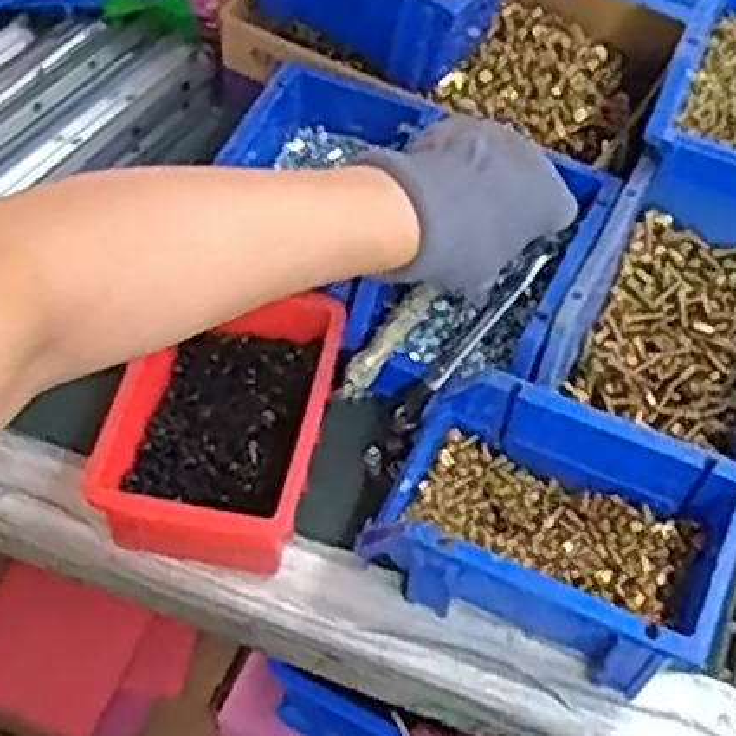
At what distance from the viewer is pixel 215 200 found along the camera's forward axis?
0.422 meters

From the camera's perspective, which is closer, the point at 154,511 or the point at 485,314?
the point at 154,511

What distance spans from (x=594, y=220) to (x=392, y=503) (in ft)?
0.671

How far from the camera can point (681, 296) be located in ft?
2.096

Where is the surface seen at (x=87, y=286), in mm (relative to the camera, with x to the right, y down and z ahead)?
(-93, -27, 375)

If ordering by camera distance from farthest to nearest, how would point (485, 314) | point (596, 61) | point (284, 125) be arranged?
point (596, 61)
point (284, 125)
point (485, 314)

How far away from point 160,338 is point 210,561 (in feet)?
0.530

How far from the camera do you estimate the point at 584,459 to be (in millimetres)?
547

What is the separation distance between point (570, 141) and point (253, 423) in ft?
0.924

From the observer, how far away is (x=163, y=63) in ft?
2.435

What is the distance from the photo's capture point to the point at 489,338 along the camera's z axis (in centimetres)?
61.4

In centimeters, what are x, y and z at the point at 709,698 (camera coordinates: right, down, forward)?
(16.2, 15.7, 52.1)

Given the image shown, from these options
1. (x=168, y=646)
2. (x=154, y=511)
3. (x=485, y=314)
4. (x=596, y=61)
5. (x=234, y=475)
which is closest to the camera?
(x=154, y=511)

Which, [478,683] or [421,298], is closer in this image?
[478,683]

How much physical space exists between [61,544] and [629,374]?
0.308m

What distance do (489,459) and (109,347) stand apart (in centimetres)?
23.3

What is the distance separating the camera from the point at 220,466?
56.0 cm

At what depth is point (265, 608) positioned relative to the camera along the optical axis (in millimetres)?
536

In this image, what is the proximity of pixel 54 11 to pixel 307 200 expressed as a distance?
408 mm

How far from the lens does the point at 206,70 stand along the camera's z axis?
74.2 centimetres

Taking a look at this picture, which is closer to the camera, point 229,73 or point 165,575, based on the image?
point 165,575

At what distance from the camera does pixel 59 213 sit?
37.2 centimetres

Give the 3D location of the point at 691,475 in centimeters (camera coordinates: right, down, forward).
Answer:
(15.2, 5.1, 52.3)
